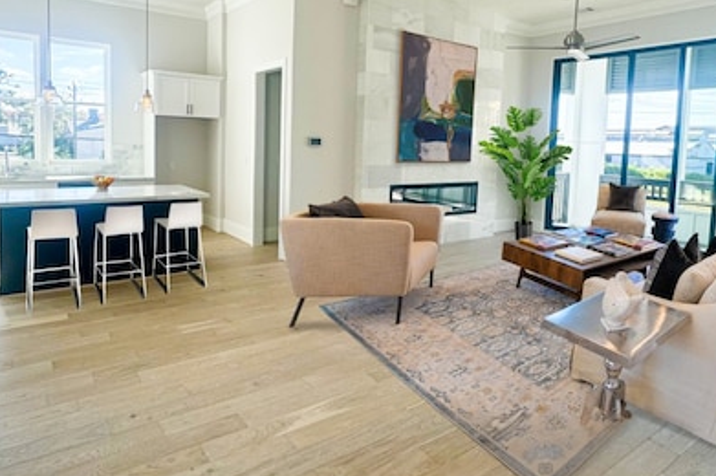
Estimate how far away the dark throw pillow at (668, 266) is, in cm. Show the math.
Edge pixels: (685, 246), (657, 297)
Actual size ≈ 32.3 cm
Apparent size = √((685 − 657)² + (297 − 246)²) = 58 px
Focal length ≈ 460 px
Distance = focal length × actual size / apparent size = 460 × 32.3 / 58 = 256.2 cm
